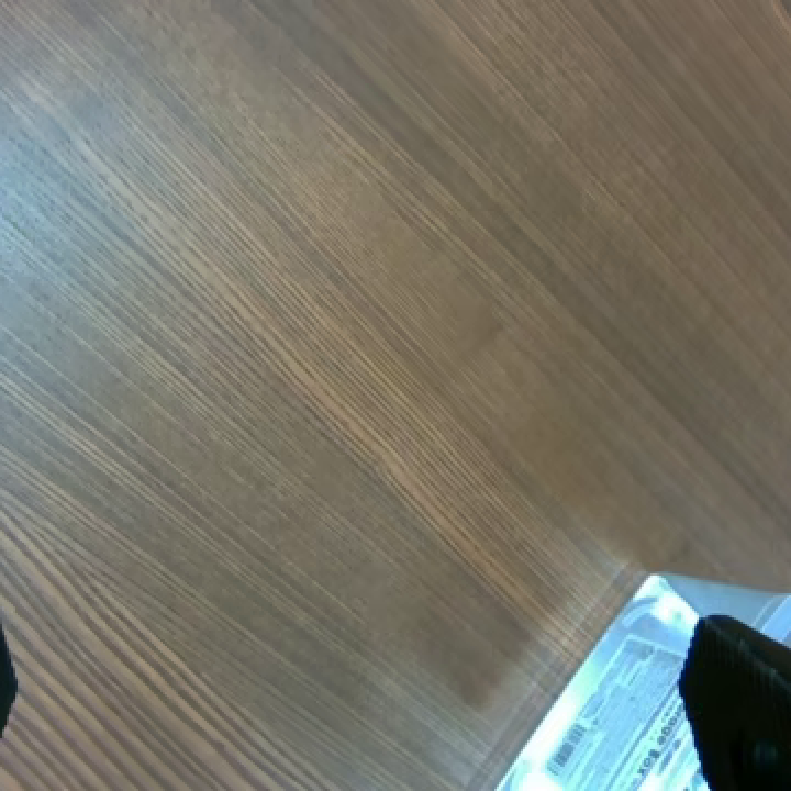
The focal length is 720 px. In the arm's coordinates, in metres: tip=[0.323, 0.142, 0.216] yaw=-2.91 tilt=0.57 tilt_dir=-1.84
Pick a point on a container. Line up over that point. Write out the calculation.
Container: at (611, 737)
Where the gripper would land: (194, 493)
Error right in the picture ≈ 0.178 m
Error up in the picture ≈ -0.106 m
Picture right, in the arm's axes = (cos(yaw), sin(yaw)) = (cos(-2.91), sin(-2.91)) = (-0.973, -0.230)
Picture up, in the arm's axes = (-sin(yaw), cos(yaw)) = (0.230, -0.973)
Move = error right × picture right + error up × picture up = 0.178 × (-0.973, -0.230) + (-0.106) × (0.230, -0.973) = (-0.198, 0.062) m
New position = tip + move = (0.323, 0.142) + (-0.198, 0.062) = (0.125, 0.204) m
Distance to move = √((-0.198)² + 0.062²) = 0.207 m
Already lined up (within 0.02 m)? 0.207 ≥ 0.02, so no
